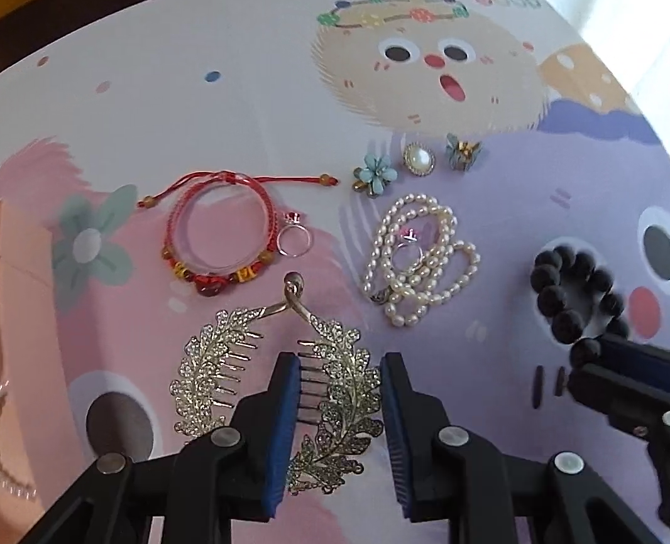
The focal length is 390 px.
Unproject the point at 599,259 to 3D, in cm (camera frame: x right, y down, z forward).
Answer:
(16.1, -0.6, 19.6)

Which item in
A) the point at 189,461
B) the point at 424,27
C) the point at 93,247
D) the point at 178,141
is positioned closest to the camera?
the point at 189,461

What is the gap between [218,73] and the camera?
0.229 metres

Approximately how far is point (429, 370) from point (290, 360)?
0.085 meters

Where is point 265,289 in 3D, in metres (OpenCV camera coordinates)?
(-0.034, 0.009, 0.186)

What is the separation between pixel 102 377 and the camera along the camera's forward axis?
169 millimetres

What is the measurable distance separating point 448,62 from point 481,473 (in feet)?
0.862

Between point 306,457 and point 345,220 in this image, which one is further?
point 345,220

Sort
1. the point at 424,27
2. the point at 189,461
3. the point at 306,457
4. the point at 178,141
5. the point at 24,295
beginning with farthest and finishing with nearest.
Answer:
the point at 424,27 → the point at 178,141 → the point at 24,295 → the point at 306,457 → the point at 189,461

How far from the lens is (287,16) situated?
0.823 ft

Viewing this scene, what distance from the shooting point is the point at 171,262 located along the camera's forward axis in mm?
185

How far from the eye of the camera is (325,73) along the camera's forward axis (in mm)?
231

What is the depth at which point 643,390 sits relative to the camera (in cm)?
10.2

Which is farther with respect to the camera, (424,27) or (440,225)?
(424,27)

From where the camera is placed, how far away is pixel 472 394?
173 mm

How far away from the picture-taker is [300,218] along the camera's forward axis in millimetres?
198

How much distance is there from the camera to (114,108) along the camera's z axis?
22.0cm

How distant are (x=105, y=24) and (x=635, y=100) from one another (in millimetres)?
493

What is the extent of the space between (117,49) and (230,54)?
0.109 meters

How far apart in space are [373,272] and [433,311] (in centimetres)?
3.5

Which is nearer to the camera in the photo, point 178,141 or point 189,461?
point 189,461

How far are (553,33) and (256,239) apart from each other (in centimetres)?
32.5

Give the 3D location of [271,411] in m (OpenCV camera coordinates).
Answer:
(-0.016, 0.035, 0.092)
